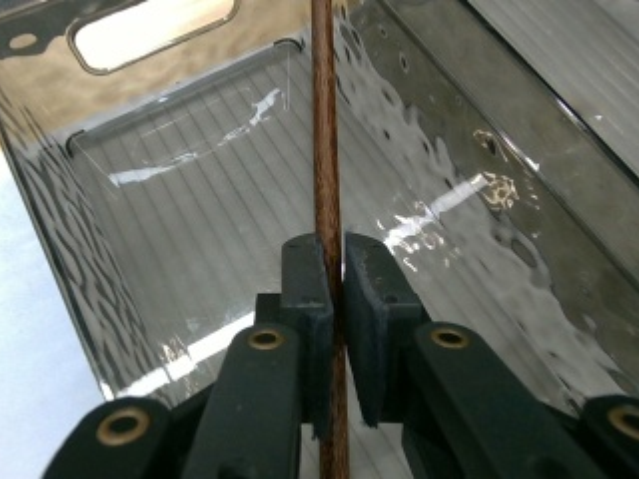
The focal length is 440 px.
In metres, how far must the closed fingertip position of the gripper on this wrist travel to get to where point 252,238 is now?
0.11

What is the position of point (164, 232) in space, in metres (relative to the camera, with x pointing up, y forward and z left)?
(0.004, 0.215, 0.078)

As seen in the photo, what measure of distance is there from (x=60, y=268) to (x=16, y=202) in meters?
0.12

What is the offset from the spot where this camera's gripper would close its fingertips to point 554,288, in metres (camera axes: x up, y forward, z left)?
(-0.011, 0.059, -0.087)

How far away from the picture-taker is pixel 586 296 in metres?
0.16

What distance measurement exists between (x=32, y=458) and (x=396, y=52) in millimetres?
230

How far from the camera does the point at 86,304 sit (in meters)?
0.14

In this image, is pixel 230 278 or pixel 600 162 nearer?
pixel 600 162

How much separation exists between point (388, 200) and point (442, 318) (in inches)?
2.52

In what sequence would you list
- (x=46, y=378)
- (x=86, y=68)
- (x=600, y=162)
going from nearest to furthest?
(x=600, y=162)
(x=46, y=378)
(x=86, y=68)

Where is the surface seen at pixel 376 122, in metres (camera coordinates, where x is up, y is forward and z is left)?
(0.060, 0.226, -0.029)

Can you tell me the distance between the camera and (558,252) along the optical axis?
162 mm

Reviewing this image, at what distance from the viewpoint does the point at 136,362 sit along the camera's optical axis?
158mm

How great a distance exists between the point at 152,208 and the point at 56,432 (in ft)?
0.36

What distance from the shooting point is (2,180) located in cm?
22.4

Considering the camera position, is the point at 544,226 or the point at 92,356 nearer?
the point at 92,356

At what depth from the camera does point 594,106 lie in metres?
0.25

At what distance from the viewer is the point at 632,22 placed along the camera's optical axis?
10.83 inches

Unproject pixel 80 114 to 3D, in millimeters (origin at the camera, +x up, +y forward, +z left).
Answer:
(67, 225, 129)

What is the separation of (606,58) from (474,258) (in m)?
0.16

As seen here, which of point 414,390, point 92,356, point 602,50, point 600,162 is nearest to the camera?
point 414,390

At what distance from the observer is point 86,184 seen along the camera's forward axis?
22.3cm

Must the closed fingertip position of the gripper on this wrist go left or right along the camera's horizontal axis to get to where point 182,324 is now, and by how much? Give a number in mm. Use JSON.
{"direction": "left", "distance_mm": 67}

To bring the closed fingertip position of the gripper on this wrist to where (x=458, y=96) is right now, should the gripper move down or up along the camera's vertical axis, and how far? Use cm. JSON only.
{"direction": "up", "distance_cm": 6.1}

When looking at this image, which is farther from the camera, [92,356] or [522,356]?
[522,356]

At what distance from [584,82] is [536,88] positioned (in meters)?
0.12

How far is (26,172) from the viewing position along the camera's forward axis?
0.15 meters
